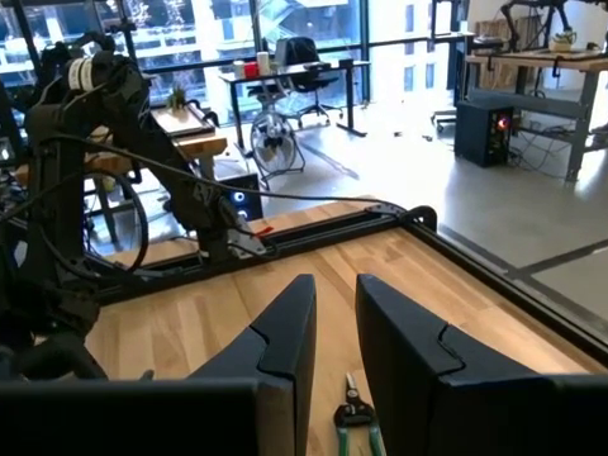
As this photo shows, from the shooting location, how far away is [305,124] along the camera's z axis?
5.134 metres

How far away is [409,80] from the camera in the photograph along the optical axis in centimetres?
497.9

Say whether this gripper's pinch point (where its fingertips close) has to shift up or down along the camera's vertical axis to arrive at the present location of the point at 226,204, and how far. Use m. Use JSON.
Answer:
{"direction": "up", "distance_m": 0.056}

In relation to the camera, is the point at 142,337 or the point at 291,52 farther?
the point at 291,52

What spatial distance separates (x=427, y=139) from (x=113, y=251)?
3.220 m

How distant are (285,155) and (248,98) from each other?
127.5 cm

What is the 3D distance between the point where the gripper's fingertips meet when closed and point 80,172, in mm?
389

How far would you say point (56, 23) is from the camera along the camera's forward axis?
11.611 ft

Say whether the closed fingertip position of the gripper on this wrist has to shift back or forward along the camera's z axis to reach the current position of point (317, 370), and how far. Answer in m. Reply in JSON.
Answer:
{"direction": "forward", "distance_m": 0.400}

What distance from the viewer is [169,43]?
4.193 metres

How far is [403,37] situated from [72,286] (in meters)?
5.091

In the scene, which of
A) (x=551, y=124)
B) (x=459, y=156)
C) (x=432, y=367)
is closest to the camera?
(x=432, y=367)

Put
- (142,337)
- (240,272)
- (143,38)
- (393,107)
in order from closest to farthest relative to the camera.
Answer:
(142,337) < (240,272) < (143,38) < (393,107)

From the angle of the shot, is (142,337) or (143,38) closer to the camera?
(142,337)

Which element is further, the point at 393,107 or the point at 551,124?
the point at 393,107

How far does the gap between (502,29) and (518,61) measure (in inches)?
31.36

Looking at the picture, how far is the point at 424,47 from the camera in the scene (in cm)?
479.4

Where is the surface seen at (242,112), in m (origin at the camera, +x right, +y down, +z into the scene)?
(-0.666, -1.254, 4.453)

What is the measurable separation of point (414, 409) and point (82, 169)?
1.428 ft

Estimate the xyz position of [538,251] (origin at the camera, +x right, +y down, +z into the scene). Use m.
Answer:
(1.281, 0.128, 2.243)

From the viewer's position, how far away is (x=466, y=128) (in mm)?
3513

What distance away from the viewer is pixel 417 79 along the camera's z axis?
195.87 inches

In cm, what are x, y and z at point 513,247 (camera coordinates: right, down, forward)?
(116.5, 10.9, 229.0)

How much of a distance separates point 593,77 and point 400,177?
1.460 metres

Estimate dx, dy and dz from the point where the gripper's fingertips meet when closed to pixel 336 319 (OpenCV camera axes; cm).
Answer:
(3.6, 11.3, 48.1)

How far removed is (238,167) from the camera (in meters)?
2.825

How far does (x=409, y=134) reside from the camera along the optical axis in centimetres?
449.5
